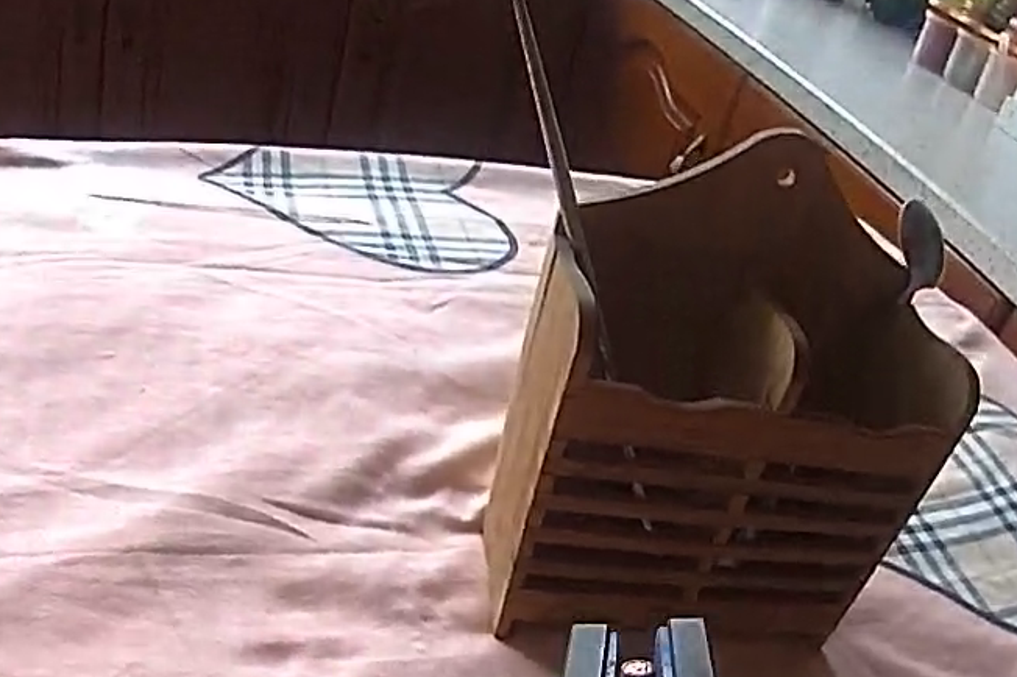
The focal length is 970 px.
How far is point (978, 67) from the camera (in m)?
1.172
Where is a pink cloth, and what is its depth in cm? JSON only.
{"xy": [191, 616], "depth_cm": 30.4}
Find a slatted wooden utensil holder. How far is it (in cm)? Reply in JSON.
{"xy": [651, 496], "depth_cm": 31.8}
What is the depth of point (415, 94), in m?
1.386
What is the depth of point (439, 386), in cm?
44.8
